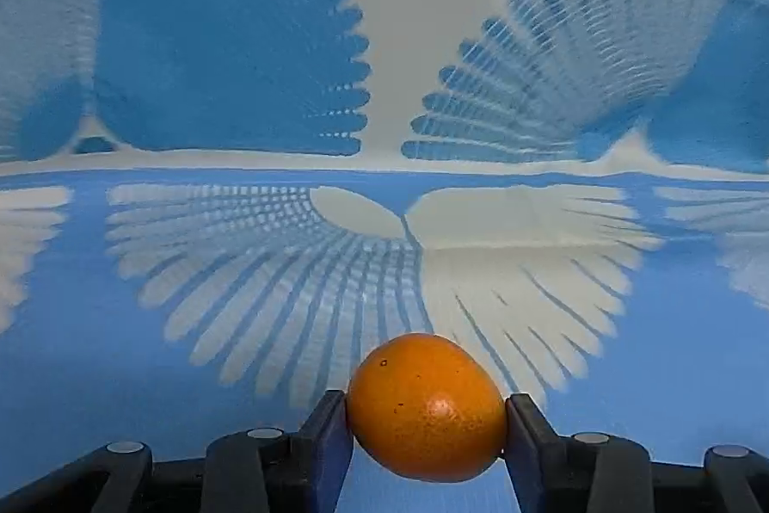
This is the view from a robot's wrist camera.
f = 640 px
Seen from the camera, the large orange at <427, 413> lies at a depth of 5 inches.
